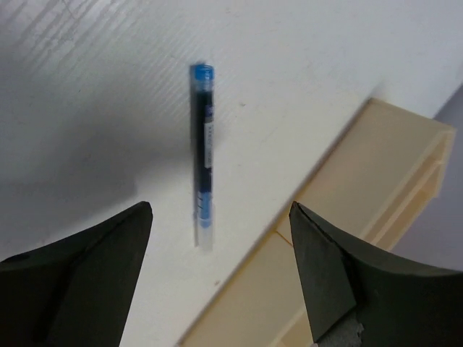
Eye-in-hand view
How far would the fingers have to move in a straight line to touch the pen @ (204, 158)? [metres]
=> 0.036 m.
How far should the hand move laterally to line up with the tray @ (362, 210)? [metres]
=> Right 0.124 m.
